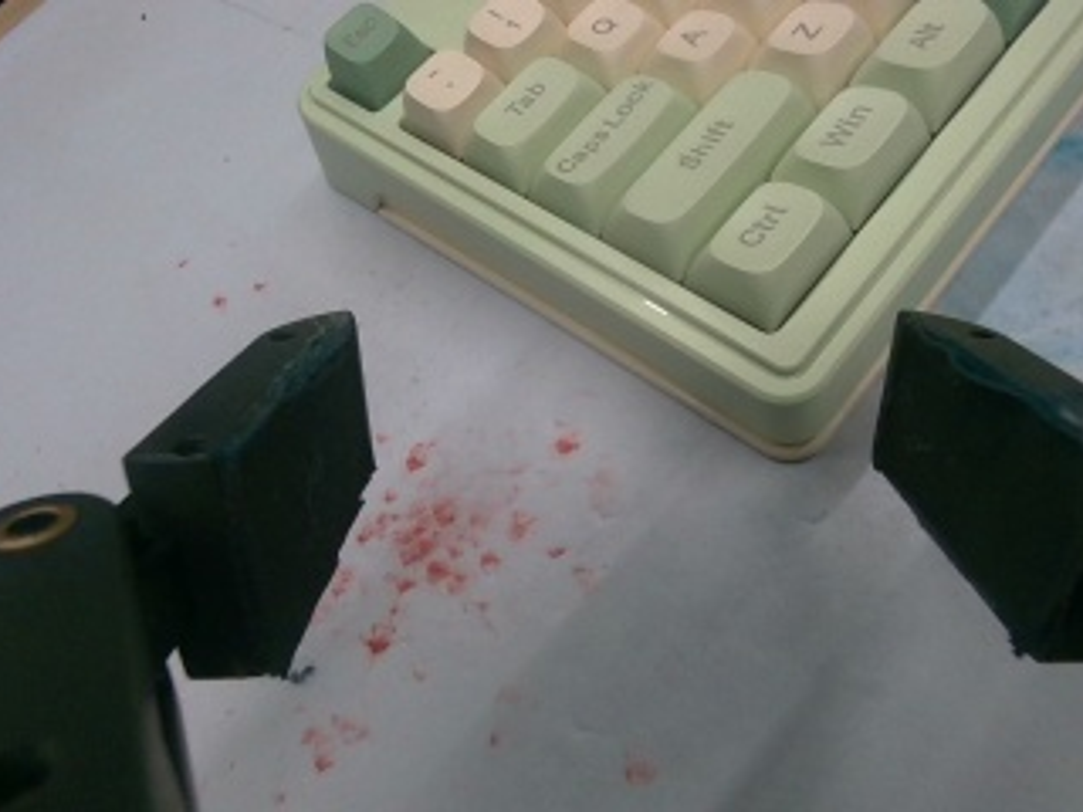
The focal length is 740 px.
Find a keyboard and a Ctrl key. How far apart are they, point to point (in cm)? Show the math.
Keyboard: pixel (722, 174), depth ~ 12.2 cm
Ctrl key: pixel (756, 268), depth ~ 11.2 cm
Difference across the image ~ 1.8 cm
Depth difference = 12.2 - 11.2 = 1.0 cm
Total distance = sqrt(difference across the image**2 + depth difference**2) = sqrt(1.8**2 + 1.0**2) = 2.1 cm
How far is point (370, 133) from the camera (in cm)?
15.9
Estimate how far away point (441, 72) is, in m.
0.149
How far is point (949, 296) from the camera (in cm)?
13.2
